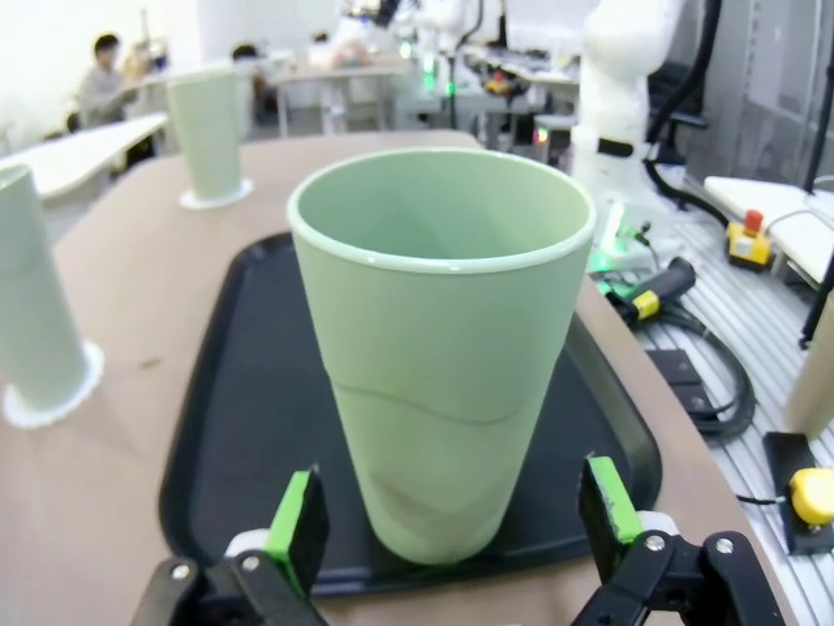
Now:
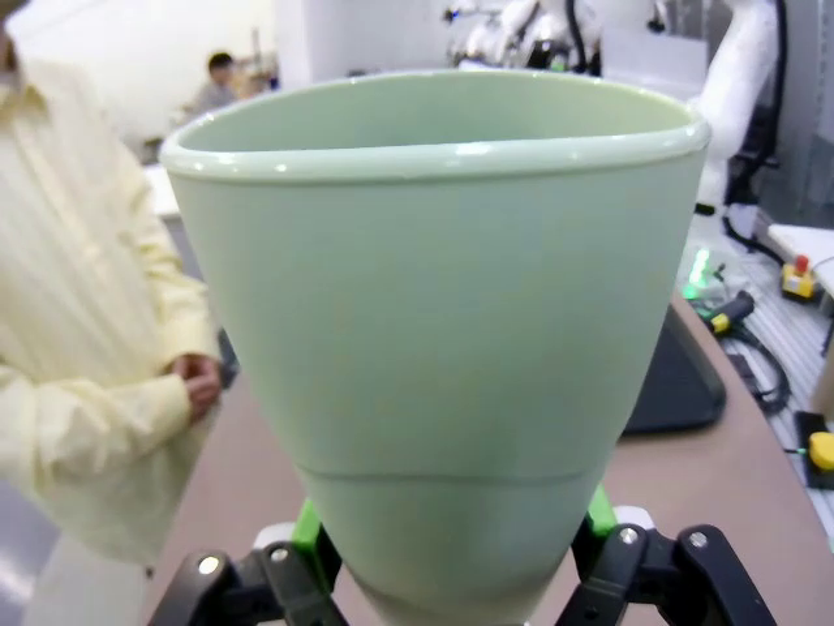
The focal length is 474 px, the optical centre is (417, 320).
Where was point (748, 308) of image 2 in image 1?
[687, 281]
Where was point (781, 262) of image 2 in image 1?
[724, 221]
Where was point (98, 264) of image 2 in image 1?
out of view
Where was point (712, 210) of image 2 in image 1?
[629, 150]
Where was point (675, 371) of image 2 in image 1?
[558, 413]
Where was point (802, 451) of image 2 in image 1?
[780, 501]
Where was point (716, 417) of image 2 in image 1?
hidden
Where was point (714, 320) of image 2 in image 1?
[638, 300]
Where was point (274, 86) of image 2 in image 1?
[162, 68]
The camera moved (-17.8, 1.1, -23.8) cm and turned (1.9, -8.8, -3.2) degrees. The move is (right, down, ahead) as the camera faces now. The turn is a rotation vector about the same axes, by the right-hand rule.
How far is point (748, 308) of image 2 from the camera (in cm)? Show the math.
Match in image 1: (687, 281)
Lens distortion: too large to triangulate
Estimated depth ≈ 75.8 cm
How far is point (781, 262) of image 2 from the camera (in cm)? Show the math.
Match in image 1: (724, 221)
Lens distortion: too large to triangulate
Estimated depth ≈ 92.4 cm
